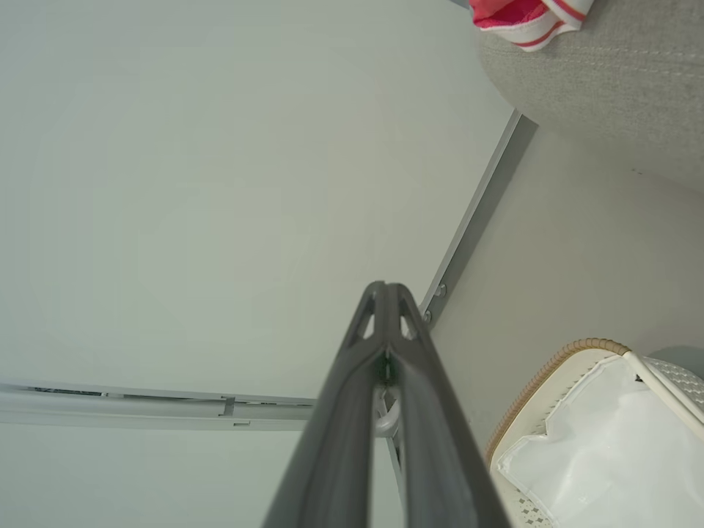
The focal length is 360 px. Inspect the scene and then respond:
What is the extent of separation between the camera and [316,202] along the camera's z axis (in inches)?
29.37

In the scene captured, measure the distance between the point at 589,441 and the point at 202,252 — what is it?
75.4cm

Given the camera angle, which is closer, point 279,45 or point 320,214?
point 279,45

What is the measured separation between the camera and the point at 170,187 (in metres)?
0.690

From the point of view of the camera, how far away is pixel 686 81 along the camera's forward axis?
16.1cm

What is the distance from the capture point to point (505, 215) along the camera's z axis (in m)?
0.799

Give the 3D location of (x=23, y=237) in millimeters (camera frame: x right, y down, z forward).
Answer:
(-613, -50, 694)

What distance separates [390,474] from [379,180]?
713 mm

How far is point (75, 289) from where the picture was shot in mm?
772

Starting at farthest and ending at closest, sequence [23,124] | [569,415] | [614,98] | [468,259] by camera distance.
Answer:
1. [468,259]
2. [23,124]
3. [569,415]
4. [614,98]

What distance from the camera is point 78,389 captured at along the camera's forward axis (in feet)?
3.017

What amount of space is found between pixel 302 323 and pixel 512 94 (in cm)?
69.6

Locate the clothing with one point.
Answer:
(528, 16)

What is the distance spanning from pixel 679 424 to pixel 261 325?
0.795m

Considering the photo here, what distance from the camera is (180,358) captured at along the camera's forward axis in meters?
0.910

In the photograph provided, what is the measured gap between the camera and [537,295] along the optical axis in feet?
2.159

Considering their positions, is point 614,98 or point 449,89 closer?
point 614,98

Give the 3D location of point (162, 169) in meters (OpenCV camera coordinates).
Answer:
(-0.335, -0.168, 0.671)
